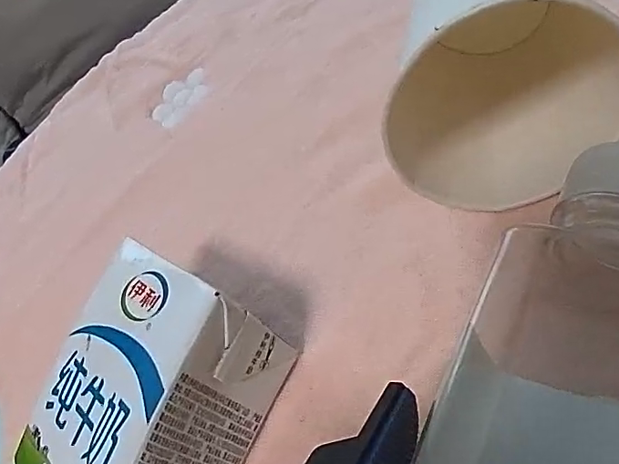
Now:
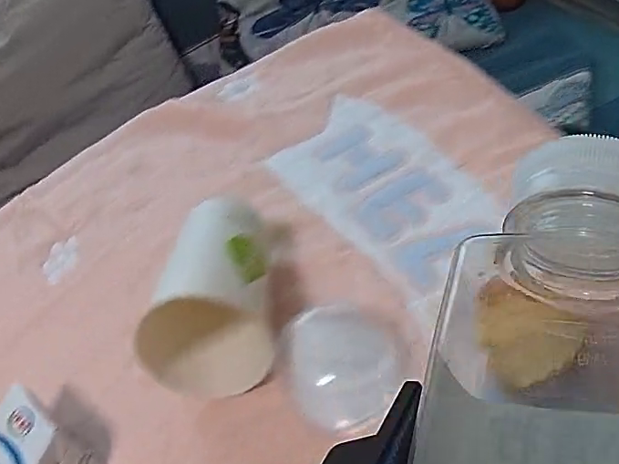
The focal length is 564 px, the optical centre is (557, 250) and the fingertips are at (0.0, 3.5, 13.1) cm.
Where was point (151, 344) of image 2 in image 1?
[406, 122]
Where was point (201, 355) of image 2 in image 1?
[497, 133]
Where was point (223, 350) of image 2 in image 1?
[549, 114]
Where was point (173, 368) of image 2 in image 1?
[433, 165]
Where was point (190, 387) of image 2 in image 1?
[458, 195]
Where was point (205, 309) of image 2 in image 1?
[537, 31]
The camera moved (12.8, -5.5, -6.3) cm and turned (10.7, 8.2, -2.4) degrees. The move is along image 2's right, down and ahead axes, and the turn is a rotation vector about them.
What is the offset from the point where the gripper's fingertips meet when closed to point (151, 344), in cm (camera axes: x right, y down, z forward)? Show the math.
Same point in image 1: (406, 122)
Lens distortion: too large to triangulate
Estimated depth ≈ 20.3 cm
Right of the camera ≈ -18.3 cm
Down from the camera ≈ 4.2 cm
From the fingertips = (right, down, depth) − fingertips = (-18.3, 4.2, 20.3) − (0.0, 3.5, 13.1) = (-18.3, 0.7, 7.2) cm
Would closing now pinch that exact spot? no
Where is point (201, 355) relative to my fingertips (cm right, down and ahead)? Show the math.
Same point in image 1: (497, 133)
Lens distortion: too large to triangulate
Estimated depth ≈ 21.9 cm
Right of the camera ≈ -16.5 cm
Down from the camera ≈ 4.9 cm
From the fingertips = (right, down, depth) − fingertips = (-16.5, 4.9, 21.9) − (0.0, 3.5, 13.1) = (-16.5, 1.4, 8.8) cm
Would closing now pinch that exact spot? no
